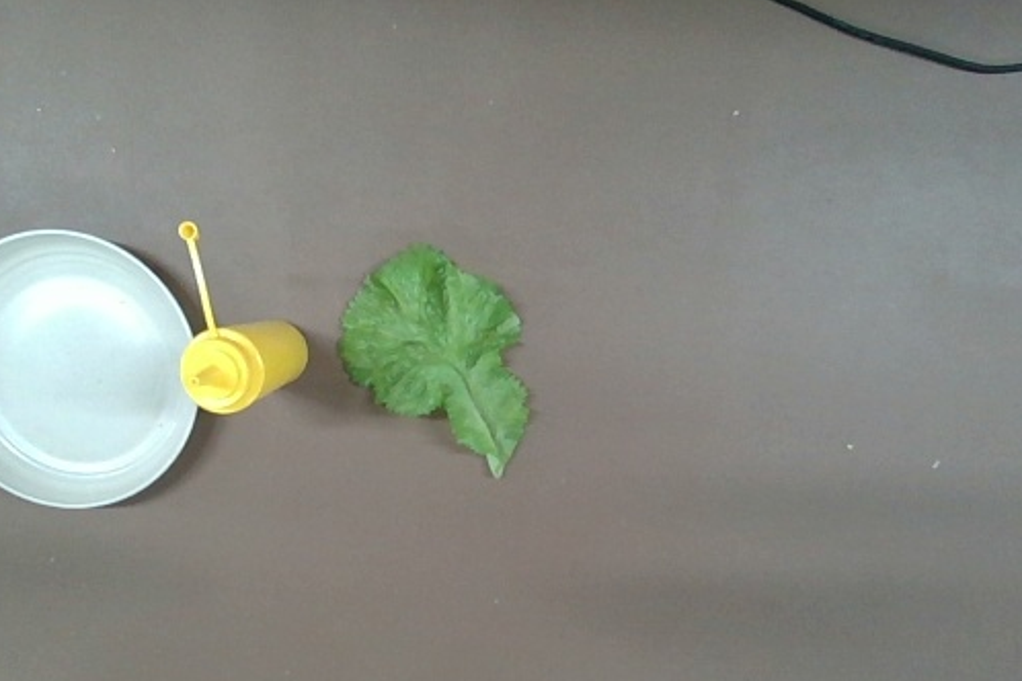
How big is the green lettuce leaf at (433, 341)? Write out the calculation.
Actual size ≈ 14.2 cm
Opposite edges: (357, 294), (526, 399)
Size in pixels = √((526 − 357)² + (399 − 294)²) = 199 px
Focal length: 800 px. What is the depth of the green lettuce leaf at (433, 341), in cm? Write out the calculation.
Depth = focal length × actual size / size in pixels = 800 × 14.2 / 199 = 57.1 cm
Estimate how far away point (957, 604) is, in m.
0.59
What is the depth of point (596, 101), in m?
0.54
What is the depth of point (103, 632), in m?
0.62
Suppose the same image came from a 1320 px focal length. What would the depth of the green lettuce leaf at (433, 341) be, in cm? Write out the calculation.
Depth = focal length × actual size / size in pixels = 1320 × 14.2 / 199 = 94.2 cm
